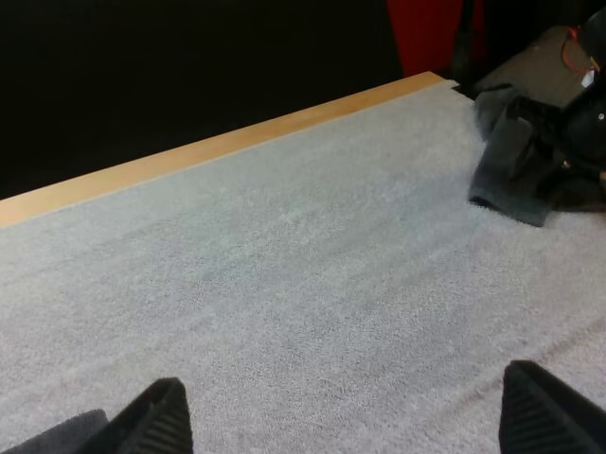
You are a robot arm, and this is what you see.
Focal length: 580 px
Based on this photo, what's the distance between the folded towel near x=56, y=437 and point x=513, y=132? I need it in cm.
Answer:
~47 centimeters.
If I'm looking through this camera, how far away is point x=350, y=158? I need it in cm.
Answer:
~61 centimeters.
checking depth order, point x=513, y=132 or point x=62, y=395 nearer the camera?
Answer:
Point x=62, y=395.
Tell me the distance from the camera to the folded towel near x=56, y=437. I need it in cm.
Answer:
~33 centimeters.
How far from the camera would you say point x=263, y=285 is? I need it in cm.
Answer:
~46 centimeters.
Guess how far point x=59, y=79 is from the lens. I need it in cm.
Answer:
~59 centimeters.
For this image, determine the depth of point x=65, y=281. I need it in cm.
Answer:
~44 centimeters.
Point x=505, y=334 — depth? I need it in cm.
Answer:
~45 centimeters.
